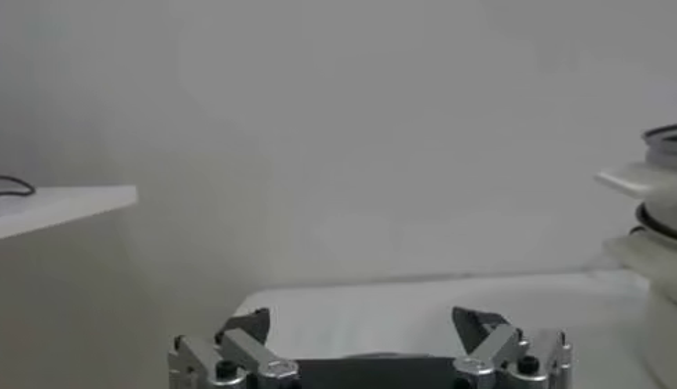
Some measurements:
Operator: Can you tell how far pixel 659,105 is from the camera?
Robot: I'd say 62.3 centimeters.
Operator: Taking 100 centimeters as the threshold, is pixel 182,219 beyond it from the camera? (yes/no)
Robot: No.
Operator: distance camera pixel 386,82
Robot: It's 66.8 centimeters away.
